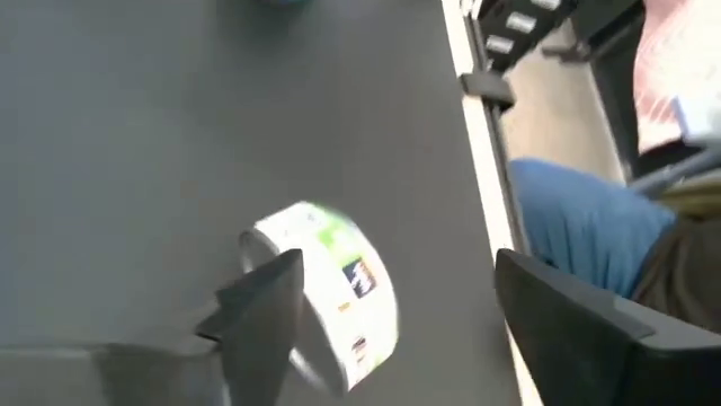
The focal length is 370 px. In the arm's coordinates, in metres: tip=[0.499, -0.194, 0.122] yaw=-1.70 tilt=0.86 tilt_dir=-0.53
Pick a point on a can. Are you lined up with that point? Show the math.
Can: pixel (327, 297)
Spot straight below the gripper: (357, 289)
Gap right in the image ≈ -0.012 m
Gap up in the image ≈ -0.004 m
Image right, in the arm's axes = (cos(yaw), sin(yaw)) = (cos(-1.70), sin(-1.70)) = (-0.129, -0.992)
Image up, in the arm's axes = (-sin(yaw), cos(yaw)) = (0.992, -0.129)
Move = gap right · image right + gap up · image up = -0.012 · (-0.129, -0.992) + (-0.004) · (0.992, -0.129) = (-0.002, 0.012) m
New position = tip + move = (0.499, -0.194) + (-0.002, 0.012) = (0.497, -0.182) m
Length of the move = √((-0.002)² + 0.012²) = 0.012 m
Lined up (within 0.02 m)? 0.012 < 0.02, so yes
